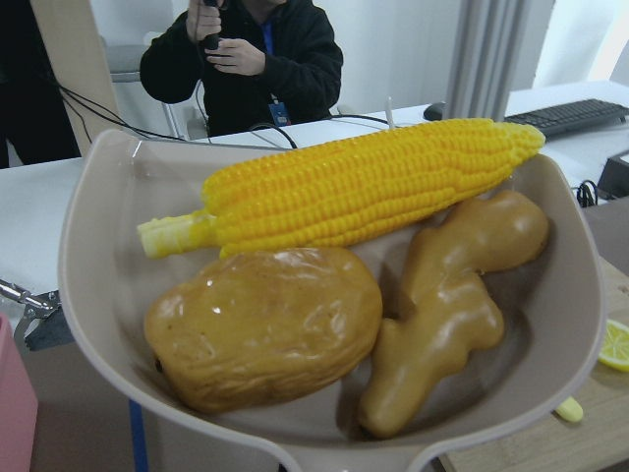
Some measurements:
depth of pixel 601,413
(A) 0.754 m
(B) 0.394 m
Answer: (B) 0.394 m
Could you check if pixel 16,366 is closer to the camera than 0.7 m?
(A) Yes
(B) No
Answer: (A) Yes
